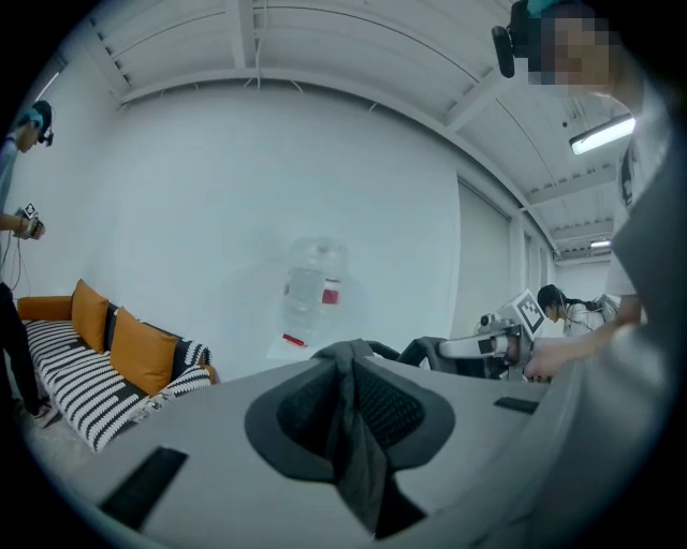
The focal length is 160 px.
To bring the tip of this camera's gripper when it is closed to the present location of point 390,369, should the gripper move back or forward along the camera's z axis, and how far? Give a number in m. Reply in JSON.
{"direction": "back", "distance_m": 0.030}

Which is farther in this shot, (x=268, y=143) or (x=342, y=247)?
(x=268, y=143)

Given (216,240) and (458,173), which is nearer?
(216,240)

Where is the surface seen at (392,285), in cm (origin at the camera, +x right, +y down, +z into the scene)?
(32.2, 8.3, 101.1)

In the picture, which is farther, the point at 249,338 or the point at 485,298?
the point at 485,298

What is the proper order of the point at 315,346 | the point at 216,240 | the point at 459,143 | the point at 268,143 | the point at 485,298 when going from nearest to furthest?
1. the point at 315,346
2. the point at 216,240
3. the point at 268,143
4. the point at 459,143
5. the point at 485,298

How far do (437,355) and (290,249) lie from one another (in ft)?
2.04

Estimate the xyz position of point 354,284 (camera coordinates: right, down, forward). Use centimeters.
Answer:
(7.4, 7.0, 95.1)

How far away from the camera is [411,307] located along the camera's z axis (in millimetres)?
1041

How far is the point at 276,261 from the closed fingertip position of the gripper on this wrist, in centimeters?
84.4

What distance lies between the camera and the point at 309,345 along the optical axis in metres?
0.63

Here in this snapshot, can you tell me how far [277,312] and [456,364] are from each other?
84.1 centimetres

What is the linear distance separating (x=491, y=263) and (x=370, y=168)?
5.618 feet

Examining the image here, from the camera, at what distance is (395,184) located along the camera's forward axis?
106.8 centimetres

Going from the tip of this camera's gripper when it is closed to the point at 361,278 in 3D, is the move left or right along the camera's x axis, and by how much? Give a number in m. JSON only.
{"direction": "right", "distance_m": 0.106}

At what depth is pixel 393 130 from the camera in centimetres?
111.7

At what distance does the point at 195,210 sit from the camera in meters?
0.76

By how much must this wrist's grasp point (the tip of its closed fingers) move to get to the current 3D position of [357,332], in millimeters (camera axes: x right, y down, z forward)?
(87, 310, 828)

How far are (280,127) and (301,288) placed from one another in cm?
119.5

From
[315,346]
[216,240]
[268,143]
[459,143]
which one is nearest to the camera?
[315,346]

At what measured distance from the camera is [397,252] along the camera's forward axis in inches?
40.75

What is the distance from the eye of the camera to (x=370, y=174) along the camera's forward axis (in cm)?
102.6

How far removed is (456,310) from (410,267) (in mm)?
683

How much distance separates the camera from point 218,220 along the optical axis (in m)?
0.79

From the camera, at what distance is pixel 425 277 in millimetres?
1085

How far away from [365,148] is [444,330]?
153.9 centimetres

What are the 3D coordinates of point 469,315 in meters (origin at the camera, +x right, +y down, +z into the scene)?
(1.222, 0.414, 1.294)
